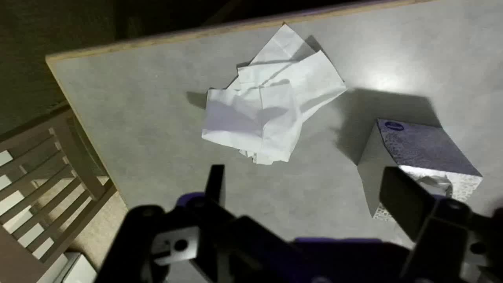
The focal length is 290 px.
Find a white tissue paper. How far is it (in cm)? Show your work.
Pixel: (289, 83)
Edges: (231, 146), (311, 48)
Span in the image = sqrt((311 - 231)^2 + (146 - 48)^2) = 127 px
Actual span: about 20.6 cm
Distance from the camera = focal length * actual span / span in the image = 290 * 20.6 / 127 = 47.0 cm
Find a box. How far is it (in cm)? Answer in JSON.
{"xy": [414, 146], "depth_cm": 43.9}
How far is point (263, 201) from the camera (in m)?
0.66
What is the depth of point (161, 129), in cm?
58.4
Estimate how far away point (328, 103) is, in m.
0.50
